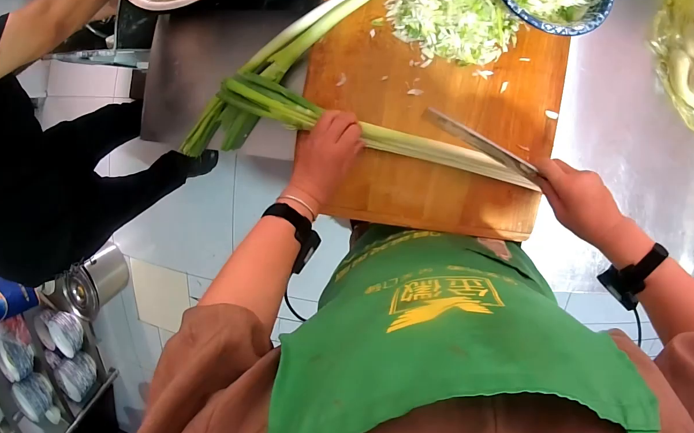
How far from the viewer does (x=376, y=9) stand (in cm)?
50.6

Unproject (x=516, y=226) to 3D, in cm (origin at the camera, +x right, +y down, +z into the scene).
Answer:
(29.3, 2.0, 56.8)

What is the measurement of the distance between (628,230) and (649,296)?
3.40 inches

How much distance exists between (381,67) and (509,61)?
0.212 metres

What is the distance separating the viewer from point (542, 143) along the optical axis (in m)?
0.523

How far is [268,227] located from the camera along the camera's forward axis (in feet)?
1.428

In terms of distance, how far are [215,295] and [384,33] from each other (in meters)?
0.452

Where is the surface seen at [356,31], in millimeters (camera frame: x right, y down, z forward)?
(2, -297, 522)

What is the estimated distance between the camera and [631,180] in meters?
0.542

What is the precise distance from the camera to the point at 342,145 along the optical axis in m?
0.496

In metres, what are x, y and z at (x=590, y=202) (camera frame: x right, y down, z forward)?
(0.286, -0.015, 0.349)

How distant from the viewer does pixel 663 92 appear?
1.603 ft

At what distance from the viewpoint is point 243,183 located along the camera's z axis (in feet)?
4.756

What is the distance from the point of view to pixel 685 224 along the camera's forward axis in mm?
547

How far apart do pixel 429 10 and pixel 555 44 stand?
0.227 meters

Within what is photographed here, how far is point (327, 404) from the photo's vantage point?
176 millimetres
